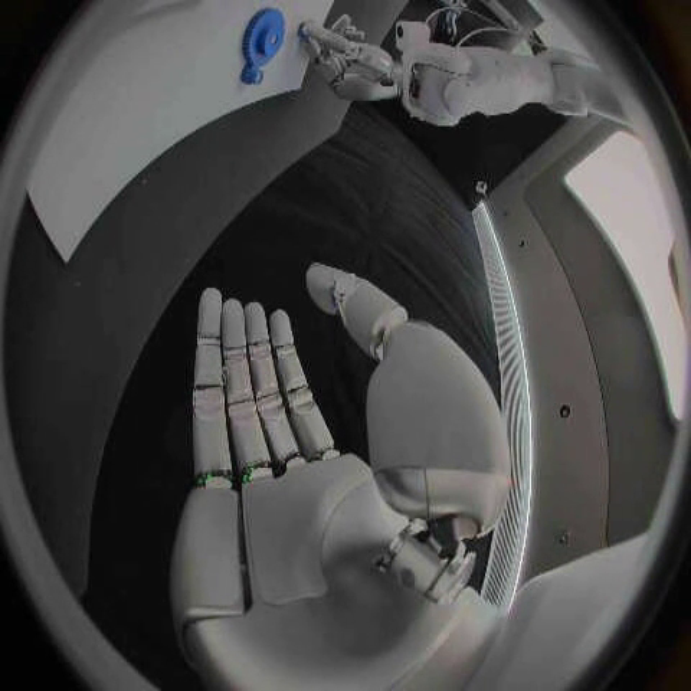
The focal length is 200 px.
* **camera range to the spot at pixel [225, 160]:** 0.20 meters
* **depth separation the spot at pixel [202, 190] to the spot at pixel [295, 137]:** 0.17 meters
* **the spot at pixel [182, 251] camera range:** 0.22 meters
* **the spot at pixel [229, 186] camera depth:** 0.25 meters
